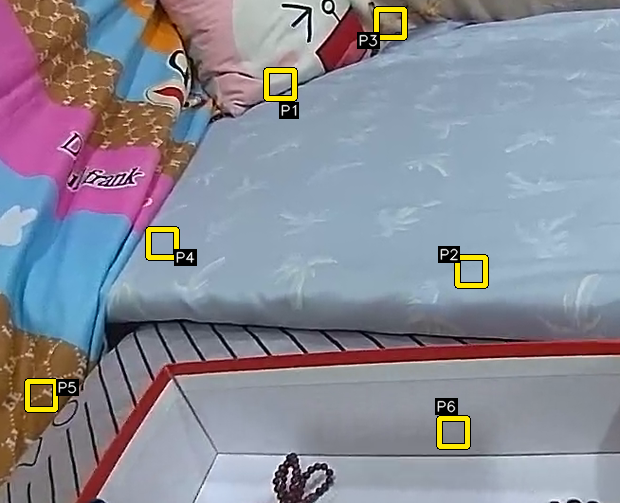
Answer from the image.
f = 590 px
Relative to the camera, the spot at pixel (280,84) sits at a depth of 89.4 cm.
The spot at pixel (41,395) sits 42.4 cm from the camera.
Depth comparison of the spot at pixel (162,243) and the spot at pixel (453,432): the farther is the spot at pixel (162,243).
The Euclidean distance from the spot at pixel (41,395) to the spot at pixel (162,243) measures 16.5 cm.
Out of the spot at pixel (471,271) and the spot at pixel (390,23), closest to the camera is the spot at pixel (471,271).
